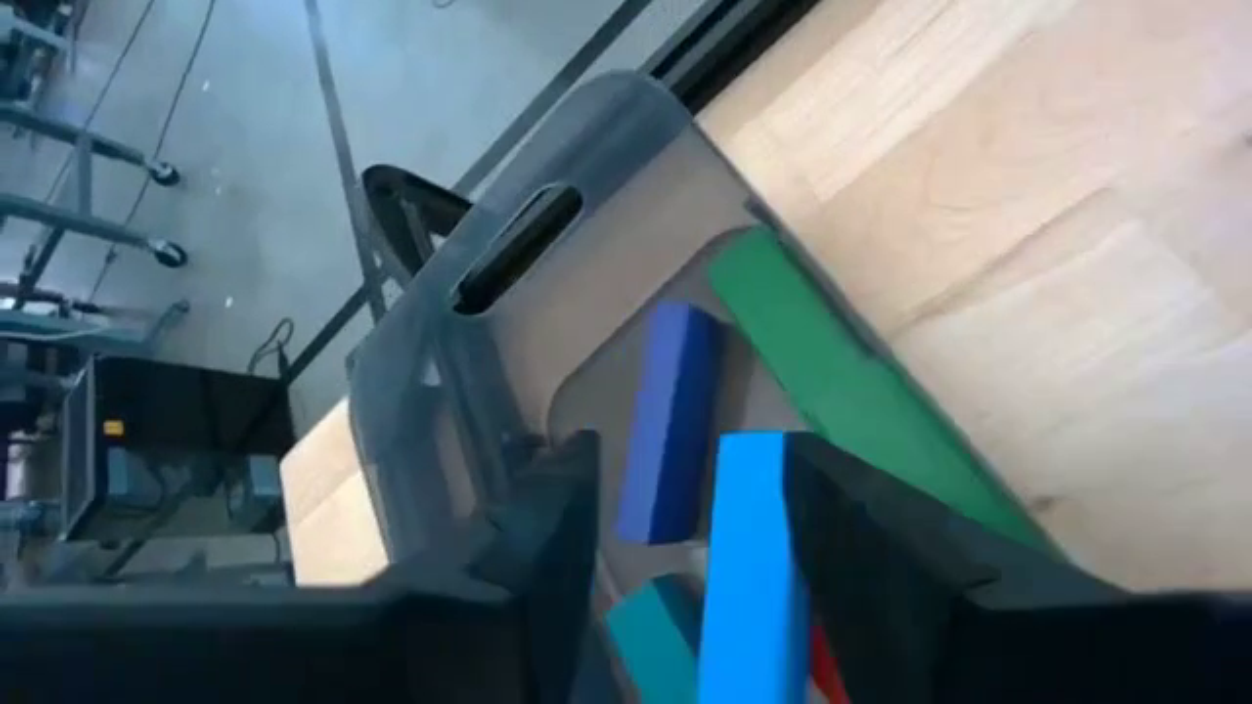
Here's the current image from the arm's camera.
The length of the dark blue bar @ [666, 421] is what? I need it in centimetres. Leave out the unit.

7.6

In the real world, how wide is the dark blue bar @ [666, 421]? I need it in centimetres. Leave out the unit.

2.6

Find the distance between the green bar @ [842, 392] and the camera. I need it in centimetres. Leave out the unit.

16.7

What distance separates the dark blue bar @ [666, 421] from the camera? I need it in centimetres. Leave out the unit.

19.5

